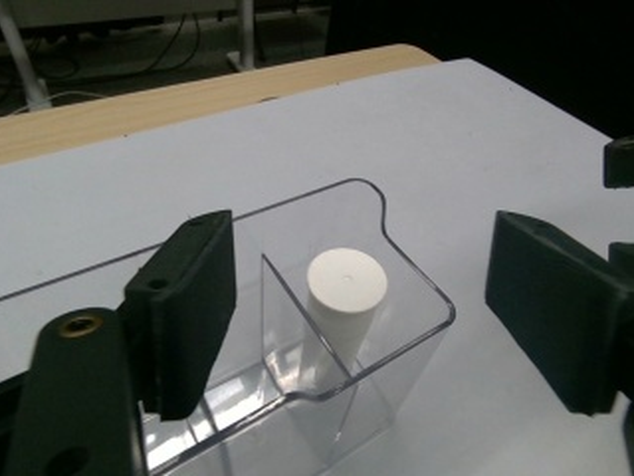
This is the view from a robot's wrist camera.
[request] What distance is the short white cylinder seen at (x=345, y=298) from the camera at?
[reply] The z-distance from the camera to the short white cylinder seen at (x=345, y=298) is 0.135 metres.
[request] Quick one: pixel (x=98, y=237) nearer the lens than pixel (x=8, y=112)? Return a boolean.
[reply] True
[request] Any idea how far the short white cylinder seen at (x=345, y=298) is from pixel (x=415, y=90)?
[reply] From the short white cylinder seen at (x=345, y=298) to pixel (x=415, y=90) it is 0.349 metres.
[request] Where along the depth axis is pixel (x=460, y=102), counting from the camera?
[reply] The distance from the camera to pixel (x=460, y=102) is 0.422 metres.
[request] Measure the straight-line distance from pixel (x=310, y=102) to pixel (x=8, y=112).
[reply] The vector from pixel (x=310, y=102) to pixel (x=8, y=112) has a length of 1.298 metres.
